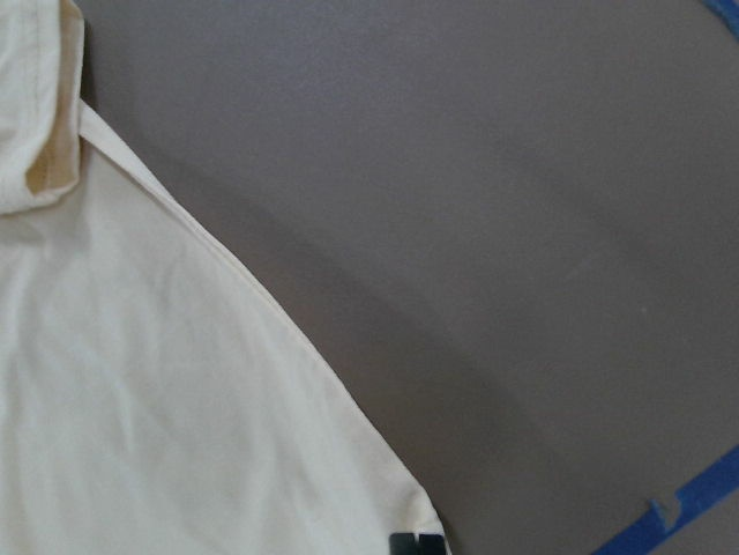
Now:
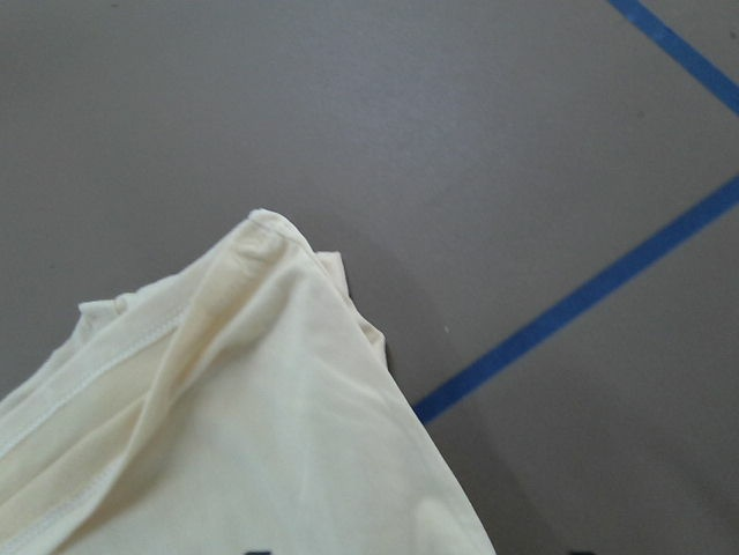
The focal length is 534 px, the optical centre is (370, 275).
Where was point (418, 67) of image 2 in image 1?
out of view
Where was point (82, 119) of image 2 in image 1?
out of view
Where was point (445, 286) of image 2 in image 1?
out of view
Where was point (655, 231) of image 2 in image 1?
out of view
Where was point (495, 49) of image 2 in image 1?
out of view
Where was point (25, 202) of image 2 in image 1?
out of view
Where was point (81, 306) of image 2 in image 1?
out of view
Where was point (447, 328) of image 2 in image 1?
out of view
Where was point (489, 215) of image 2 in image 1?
out of view
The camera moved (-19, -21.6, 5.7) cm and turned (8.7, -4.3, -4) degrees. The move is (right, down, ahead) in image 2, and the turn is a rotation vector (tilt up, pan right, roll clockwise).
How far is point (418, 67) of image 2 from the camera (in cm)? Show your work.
Same point in image 1: out of view, so can't triangulate
Depth by eye ~ 27.8 cm
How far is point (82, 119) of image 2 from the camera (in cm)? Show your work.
Same point in image 1: out of view, so can't triangulate
Depth by eye ~ 32.8 cm
